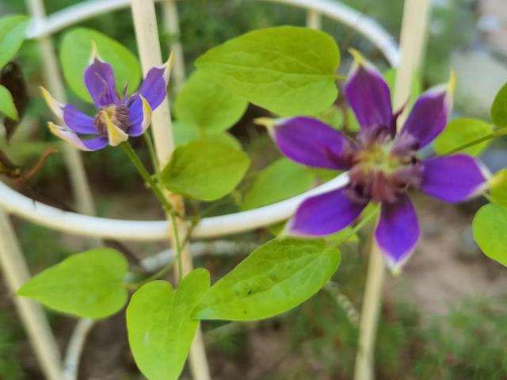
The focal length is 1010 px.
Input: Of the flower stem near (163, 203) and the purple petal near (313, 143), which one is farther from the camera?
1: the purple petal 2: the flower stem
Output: 2
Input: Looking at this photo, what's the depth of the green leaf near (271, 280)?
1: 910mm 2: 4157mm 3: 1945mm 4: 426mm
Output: 4
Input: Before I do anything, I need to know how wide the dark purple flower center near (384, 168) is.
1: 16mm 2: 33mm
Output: 2
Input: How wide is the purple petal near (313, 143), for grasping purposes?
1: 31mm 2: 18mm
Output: 2
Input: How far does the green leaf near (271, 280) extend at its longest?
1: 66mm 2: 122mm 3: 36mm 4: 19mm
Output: 1
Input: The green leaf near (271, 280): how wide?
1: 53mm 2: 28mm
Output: 2
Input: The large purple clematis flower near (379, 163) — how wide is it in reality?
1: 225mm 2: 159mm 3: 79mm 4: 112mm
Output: 3
